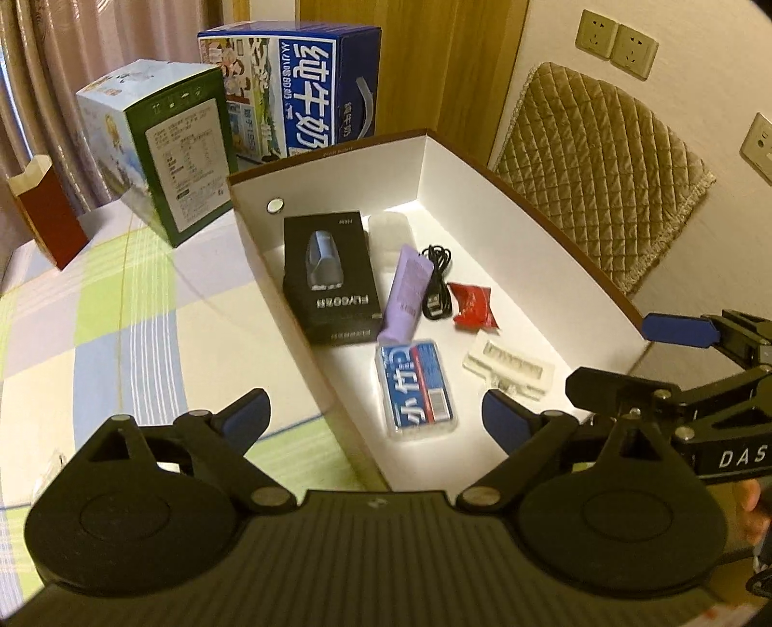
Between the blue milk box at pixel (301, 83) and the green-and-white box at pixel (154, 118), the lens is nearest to the green-and-white box.
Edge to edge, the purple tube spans 34mm.
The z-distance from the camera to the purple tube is 370mm.
